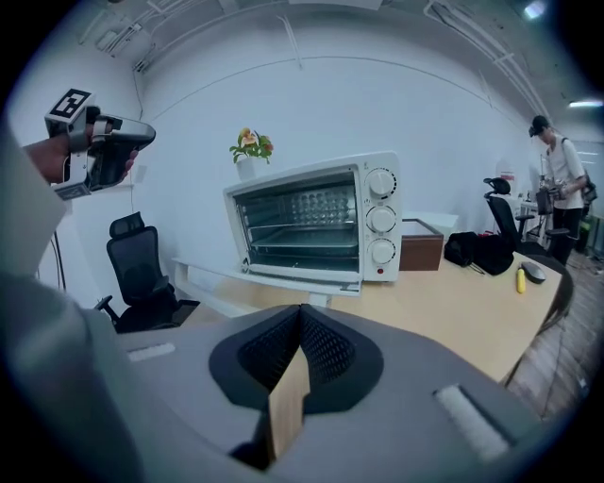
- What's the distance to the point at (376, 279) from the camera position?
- 26.9cm
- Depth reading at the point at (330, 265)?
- 35.1cm
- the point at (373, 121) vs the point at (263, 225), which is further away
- the point at (373, 121)
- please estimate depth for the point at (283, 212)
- 55.8cm
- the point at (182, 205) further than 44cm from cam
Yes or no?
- yes
